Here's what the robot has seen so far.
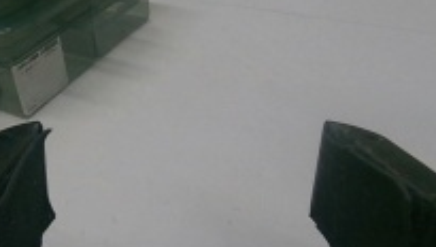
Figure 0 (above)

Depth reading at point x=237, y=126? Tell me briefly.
Depth: 22.3 cm.

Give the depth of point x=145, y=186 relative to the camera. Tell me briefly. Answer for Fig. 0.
Roughly 19.0 cm.

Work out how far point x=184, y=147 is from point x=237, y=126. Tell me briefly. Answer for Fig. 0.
I get 2.9 cm.

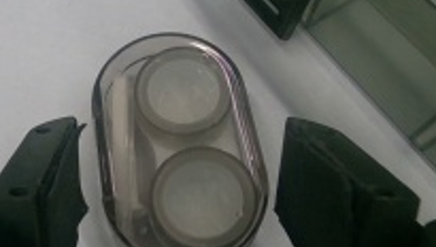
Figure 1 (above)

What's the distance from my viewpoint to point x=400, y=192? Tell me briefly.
It's about 7.3 cm away.

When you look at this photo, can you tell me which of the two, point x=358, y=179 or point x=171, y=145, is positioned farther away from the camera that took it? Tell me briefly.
Probably point x=171, y=145.

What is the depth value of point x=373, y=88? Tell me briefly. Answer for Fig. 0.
It's 25.0 cm away.

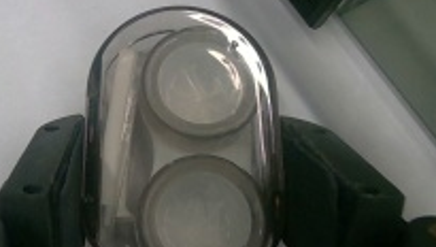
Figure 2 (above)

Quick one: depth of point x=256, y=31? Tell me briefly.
Estimated at 12.6 cm.

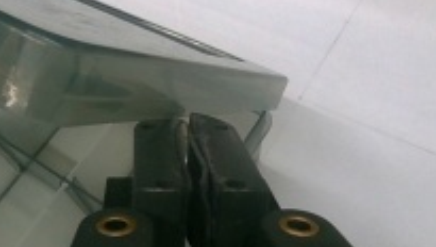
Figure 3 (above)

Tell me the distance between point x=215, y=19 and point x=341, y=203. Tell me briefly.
About 11.7 cm apart.

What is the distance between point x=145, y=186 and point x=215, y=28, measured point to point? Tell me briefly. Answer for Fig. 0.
About 14.5 cm apart.

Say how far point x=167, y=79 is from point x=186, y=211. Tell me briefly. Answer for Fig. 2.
Just about 2.5 cm.

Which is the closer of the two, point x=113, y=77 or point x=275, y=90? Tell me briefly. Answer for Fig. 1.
Point x=113, y=77 is nearer the lens.

